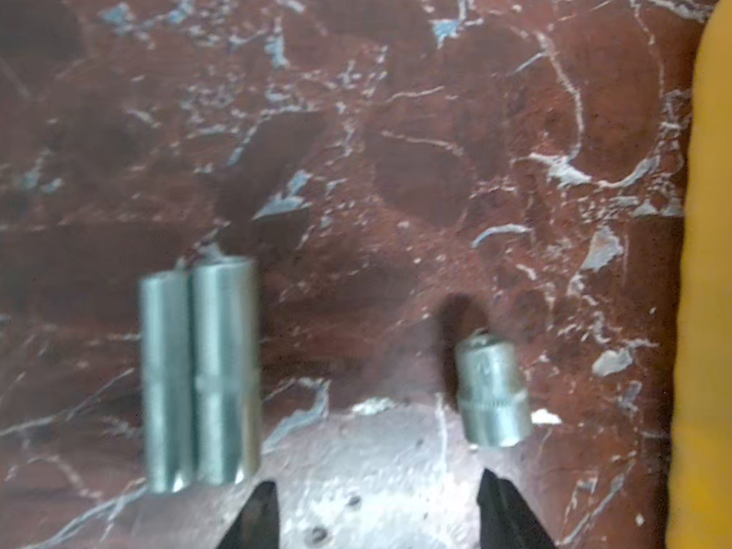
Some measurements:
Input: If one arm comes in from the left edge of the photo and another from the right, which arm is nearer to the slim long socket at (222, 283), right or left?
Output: left
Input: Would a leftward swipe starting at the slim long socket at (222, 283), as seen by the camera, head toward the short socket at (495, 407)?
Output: no
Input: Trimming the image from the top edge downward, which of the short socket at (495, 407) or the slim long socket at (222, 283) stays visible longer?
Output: the short socket
